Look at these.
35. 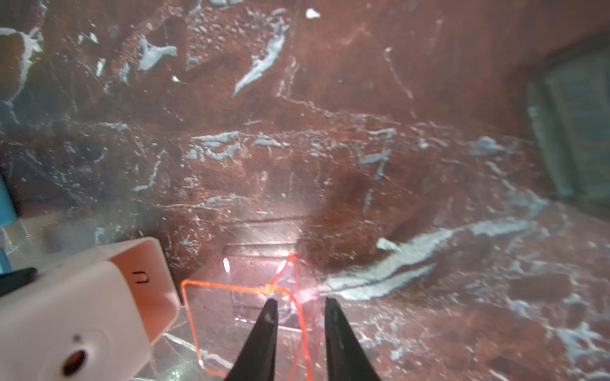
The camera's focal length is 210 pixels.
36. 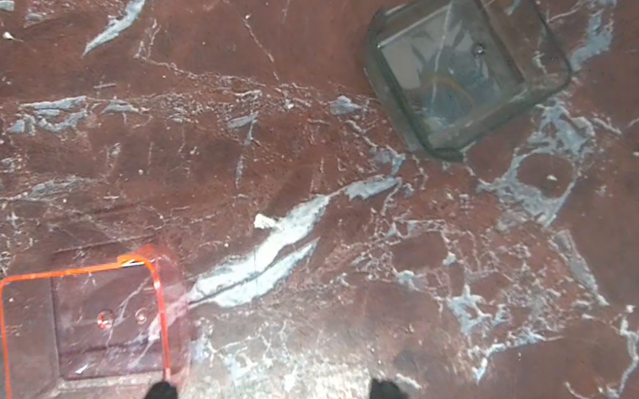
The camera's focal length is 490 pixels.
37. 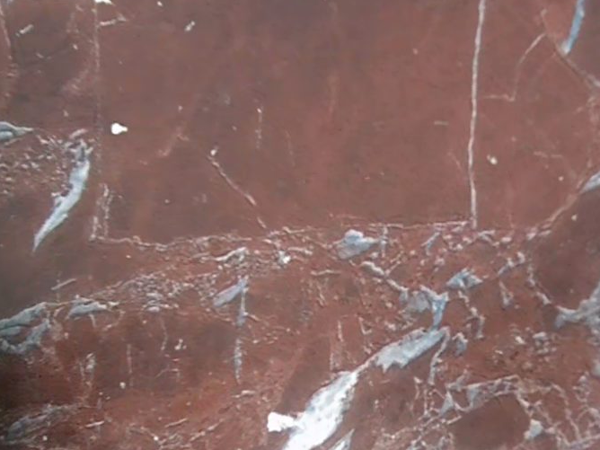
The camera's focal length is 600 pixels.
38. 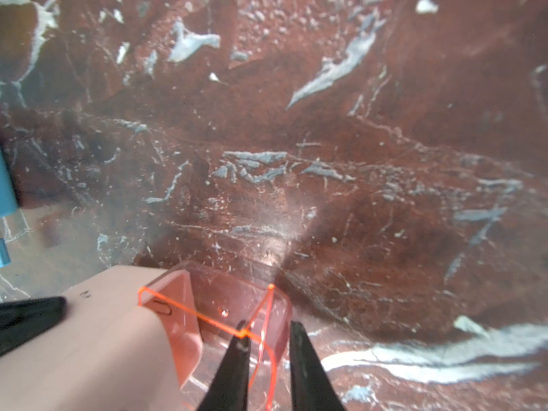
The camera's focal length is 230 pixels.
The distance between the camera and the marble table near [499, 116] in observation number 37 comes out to 16.4 centimeters.
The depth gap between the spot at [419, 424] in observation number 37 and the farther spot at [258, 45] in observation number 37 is 3.3 centimeters.
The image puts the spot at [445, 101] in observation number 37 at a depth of 17.1 centimeters.
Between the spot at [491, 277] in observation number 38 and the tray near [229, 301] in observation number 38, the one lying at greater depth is the tray near [229, 301] in observation number 38.
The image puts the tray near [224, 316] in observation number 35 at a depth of 14.0 centimeters.
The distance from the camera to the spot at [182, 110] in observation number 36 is 19.9 centimeters.
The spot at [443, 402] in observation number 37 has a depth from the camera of 16.1 centimeters.
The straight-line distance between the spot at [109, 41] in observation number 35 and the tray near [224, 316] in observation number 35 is 16.4 centimeters.
